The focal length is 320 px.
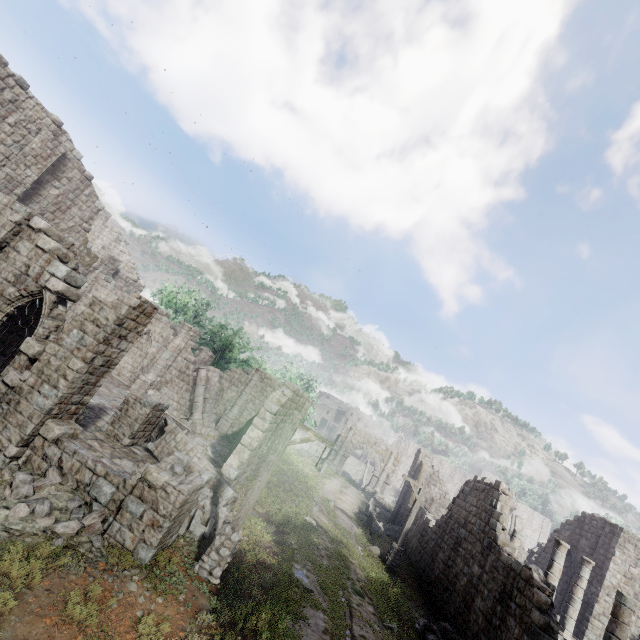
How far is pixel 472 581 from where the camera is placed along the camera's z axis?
46.3 ft

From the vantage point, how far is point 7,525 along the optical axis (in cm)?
684

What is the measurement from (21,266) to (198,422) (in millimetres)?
14479

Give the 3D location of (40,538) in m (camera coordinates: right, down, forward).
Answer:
(-6.06, 4.74, 6.94)

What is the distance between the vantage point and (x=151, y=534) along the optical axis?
7.98m

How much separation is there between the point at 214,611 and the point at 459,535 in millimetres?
14303

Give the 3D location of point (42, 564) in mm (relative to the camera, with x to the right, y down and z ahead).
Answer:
(-5420, 4775, 6250)

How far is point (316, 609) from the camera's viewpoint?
998cm

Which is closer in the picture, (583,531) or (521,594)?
(521,594)

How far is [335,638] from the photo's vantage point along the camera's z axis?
29.8ft

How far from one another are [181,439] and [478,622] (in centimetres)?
1406

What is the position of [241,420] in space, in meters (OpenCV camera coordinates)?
(-6.75, 8.64, 27.52)

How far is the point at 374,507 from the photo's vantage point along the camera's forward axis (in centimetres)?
3047

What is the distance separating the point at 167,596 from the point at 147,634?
3.90ft

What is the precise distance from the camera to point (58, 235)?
11648 mm

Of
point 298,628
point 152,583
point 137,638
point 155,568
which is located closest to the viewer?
point 137,638

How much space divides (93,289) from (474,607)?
31.5 m

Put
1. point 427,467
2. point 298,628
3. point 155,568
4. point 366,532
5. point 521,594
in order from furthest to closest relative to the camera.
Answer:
point 427,467 > point 366,532 > point 521,594 > point 298,628 > point 155,568

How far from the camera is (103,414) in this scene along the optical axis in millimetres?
15531

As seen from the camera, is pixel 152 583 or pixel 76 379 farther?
pixel 76 379

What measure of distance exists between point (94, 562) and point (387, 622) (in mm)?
10454

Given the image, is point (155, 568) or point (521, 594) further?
point (521, 594)

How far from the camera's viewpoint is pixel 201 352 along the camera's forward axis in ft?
94.7
